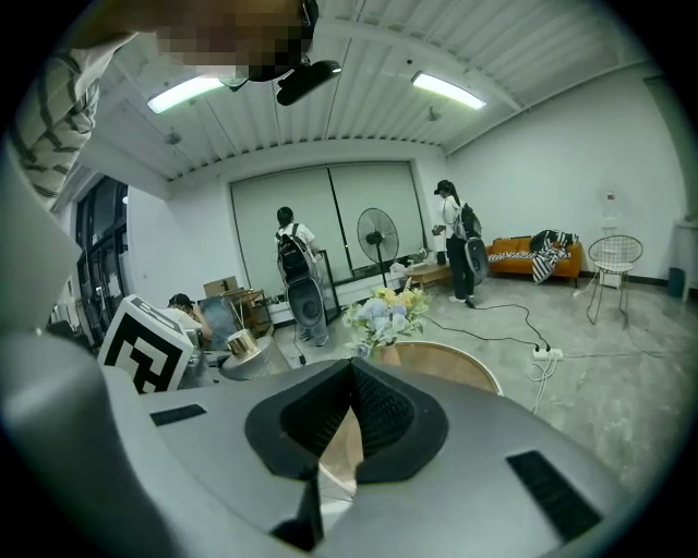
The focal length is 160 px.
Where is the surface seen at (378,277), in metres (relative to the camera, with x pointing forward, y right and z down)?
(2.844, 0.479, -0.012)

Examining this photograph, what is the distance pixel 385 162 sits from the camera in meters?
2.817

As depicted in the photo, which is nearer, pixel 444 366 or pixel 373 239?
pixel 444 366

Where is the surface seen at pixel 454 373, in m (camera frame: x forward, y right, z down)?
(0.503, 0.381, 0.354)

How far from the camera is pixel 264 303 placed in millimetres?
2284

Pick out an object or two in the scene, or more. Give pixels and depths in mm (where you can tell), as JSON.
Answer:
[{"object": "round table", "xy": [447, 365], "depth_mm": 542}, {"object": "container", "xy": [242, 351]}]

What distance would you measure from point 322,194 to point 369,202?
846 mm

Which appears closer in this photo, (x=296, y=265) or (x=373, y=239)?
(x=296, y=265)

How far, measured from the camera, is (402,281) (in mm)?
2859

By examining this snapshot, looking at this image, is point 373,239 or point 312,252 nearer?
point 312,252

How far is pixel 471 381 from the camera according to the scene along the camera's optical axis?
0.423 meters

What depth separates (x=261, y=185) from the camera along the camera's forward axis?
7.646 ft

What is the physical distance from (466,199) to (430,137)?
148.5 cm

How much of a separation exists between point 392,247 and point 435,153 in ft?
8.837

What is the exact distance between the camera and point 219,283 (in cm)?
206.1

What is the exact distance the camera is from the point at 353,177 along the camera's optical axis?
270.1 cm

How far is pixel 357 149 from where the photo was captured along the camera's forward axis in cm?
243.1

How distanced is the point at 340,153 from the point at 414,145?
5.310 ft
